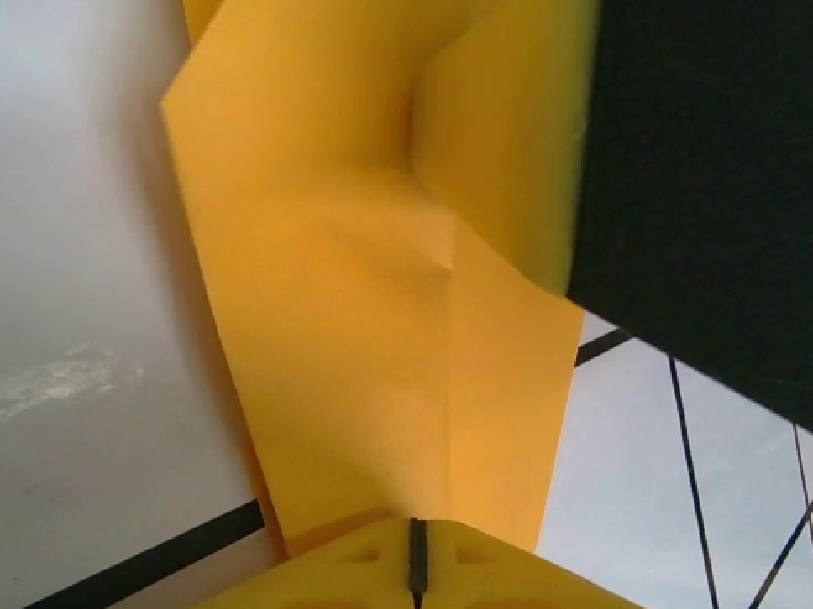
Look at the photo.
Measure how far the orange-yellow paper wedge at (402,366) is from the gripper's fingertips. 2.7 cm
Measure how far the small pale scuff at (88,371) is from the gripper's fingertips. 5.0 cm
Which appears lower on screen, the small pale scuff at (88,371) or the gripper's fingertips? the gripper's fingertips
